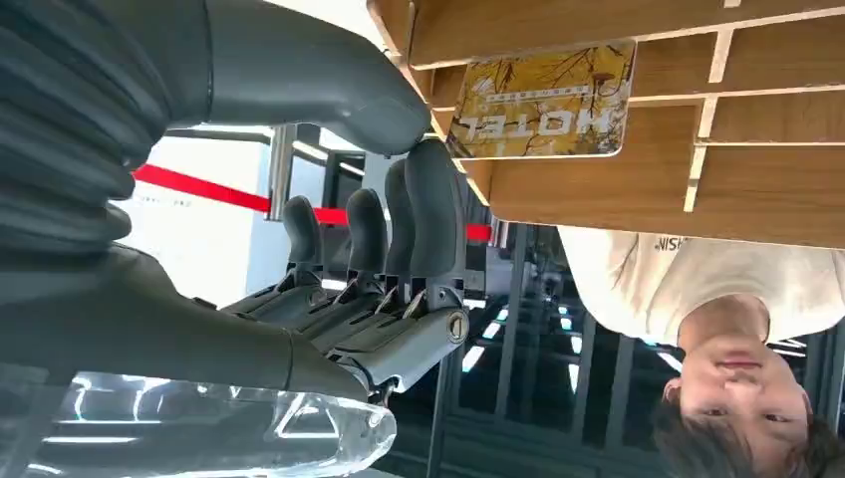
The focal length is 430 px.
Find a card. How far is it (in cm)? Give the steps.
Position in the image: (543, 100)
Endpoints: (456, 103), (627, 98)
Size in pixels = sqrt((627 - 456)^2 + (103 - 98)^2) = 171 px
True size ≈ 5.3 cm
Depth = focal length * true size / size in pixels = 430 * 5.3 / 171 = 13.3 cm
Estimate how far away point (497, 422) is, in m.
3.437
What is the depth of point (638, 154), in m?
0.206
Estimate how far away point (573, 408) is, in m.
3.276
